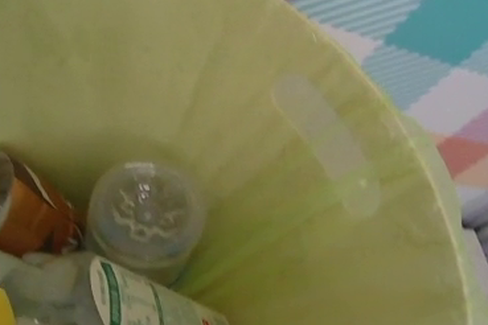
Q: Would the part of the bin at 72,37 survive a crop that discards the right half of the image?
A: yes
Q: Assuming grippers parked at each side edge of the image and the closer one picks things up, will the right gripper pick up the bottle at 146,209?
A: no
